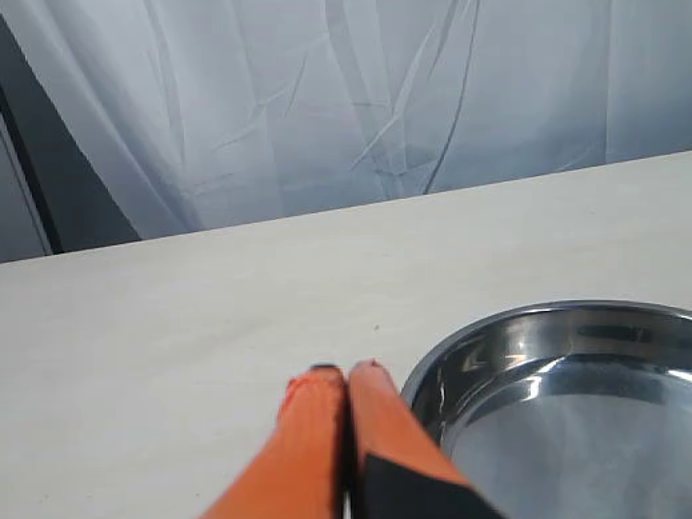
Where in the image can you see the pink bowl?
Pink bowl not visible
